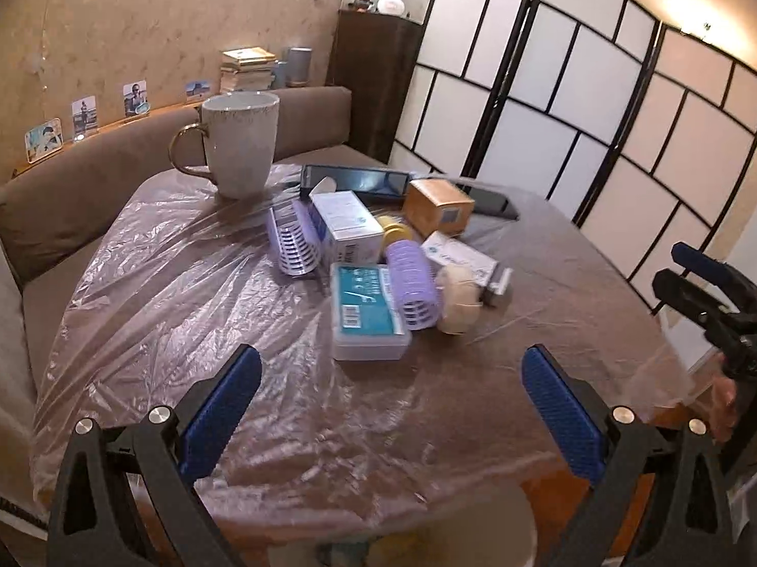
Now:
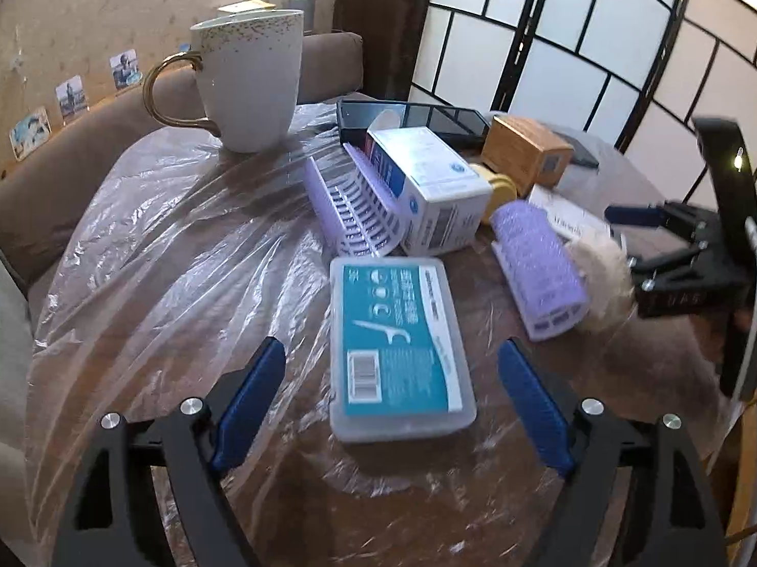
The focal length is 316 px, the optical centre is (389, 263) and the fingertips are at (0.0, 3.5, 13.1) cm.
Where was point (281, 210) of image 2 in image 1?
[253, 239]
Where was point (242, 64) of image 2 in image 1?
[234, 137]
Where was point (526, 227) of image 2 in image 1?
[400, 256]
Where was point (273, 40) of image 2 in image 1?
[256, 122]
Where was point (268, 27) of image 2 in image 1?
[253, 114]
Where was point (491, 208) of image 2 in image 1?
[385, 245]
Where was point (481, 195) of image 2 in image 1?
[375, 237]
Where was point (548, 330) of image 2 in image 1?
[410, 326]
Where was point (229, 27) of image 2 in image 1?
[227, 112]
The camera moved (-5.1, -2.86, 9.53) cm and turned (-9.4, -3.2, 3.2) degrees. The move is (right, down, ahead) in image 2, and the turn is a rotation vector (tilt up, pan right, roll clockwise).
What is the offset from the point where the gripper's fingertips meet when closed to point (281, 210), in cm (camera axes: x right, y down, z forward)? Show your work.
Match in image 1: (253, 239)
Lens distortion: too large to triangulate
Estimated depth ≈ 18.9 cm
Right of the camera ≈ -6.8 cm
Down from the camera ≈ -3.4 cm
From the fingertips = (right, down, depth) - fingertips = (-6.8, -3.4, 18.9) - (0.0, 3.5, 13.1) = (-6.8, -6.9, 5.8) cm
If I closed now, would that point be between the fingertips? no
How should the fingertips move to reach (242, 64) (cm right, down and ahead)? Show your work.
Match in image 1: (234, 137)
Lens distortion: too large to triangulate
Estimated depth ≈ 16.3 cm
Right of the camera ≈ -9.9 cm
Down from the camera ≈ -13.4 cm
From the fingertips = (right, down, depth) - fingertips = (-9.9, -13.4, 16.3) - (0.0, 3.5, 13.1) = (-9.9, -16.9, 3.2) cm
If I closed now, would that point be between the fingertips? no
